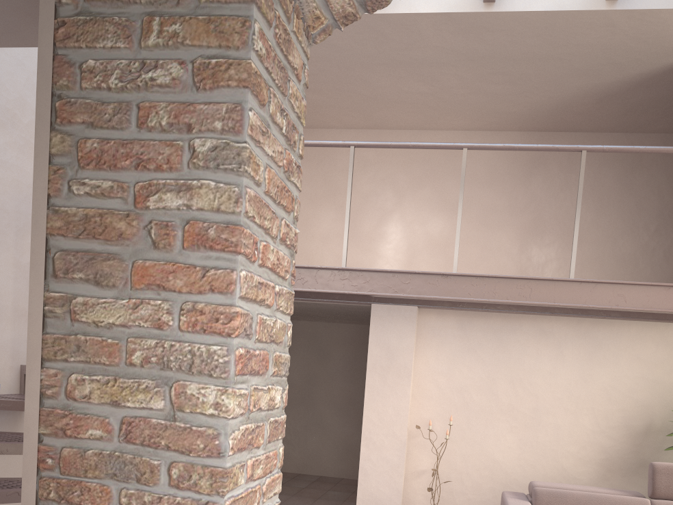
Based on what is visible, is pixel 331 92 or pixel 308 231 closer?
pixel 331 92

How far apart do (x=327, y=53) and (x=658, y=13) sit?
8.90ft

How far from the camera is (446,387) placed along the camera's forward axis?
5.36 m

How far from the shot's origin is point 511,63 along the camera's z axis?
19.9 feet

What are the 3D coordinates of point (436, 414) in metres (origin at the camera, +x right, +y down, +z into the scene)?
(0.88, 1.40, 5.33)

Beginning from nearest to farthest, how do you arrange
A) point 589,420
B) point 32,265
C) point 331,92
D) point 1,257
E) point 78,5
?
point 32,265 < point 78,5 < point 1,257 < point 589,420 < point 331,92

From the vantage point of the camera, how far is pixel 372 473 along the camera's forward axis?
16.9ft

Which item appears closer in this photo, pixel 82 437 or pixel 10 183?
pixel 82 437

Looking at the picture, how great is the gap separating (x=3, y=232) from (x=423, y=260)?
464cm

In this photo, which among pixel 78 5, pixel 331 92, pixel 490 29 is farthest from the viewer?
pixel 331 92

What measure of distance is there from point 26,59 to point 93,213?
134 inches

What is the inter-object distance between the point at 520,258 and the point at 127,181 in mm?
6420

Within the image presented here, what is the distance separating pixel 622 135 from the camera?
7.27m

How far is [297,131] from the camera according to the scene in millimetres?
1621

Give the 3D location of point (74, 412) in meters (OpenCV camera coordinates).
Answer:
(-0.54, 0.32, 1.26)

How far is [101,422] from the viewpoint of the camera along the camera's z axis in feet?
4.08

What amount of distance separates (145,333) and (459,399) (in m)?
4.45

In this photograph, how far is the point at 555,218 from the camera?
7.24 metres

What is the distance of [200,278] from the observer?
1256 mm

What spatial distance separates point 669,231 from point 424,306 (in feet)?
10.9

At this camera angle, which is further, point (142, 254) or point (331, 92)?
point (331, 92)

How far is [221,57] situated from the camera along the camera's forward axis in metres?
1.33

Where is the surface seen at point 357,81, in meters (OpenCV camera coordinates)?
(0.21, -1.62, 6.71)
